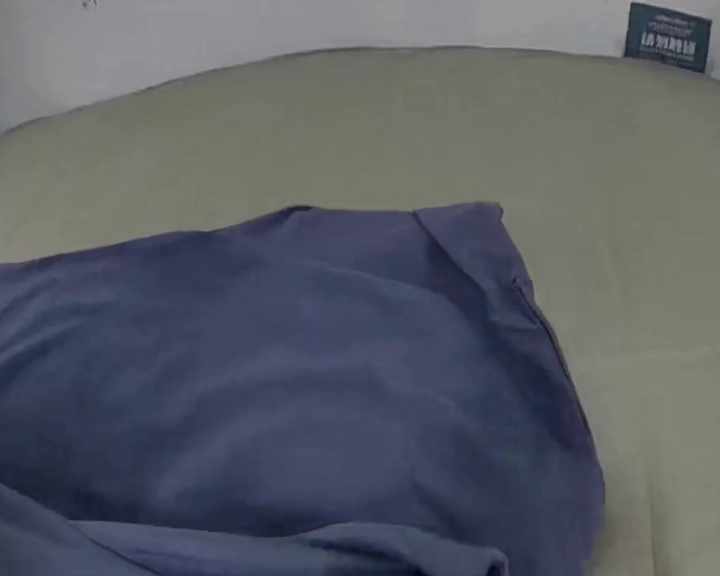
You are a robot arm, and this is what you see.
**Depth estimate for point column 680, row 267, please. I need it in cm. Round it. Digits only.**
25

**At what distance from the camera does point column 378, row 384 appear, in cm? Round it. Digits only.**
20

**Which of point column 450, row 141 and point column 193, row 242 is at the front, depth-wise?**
point column 193, row 242

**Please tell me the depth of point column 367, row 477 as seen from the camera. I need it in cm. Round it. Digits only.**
17

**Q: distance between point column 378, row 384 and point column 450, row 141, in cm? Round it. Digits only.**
29

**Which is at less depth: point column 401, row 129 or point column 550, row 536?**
point column 550, row 536

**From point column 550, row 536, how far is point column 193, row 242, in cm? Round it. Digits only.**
29

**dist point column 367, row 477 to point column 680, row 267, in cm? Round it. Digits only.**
24

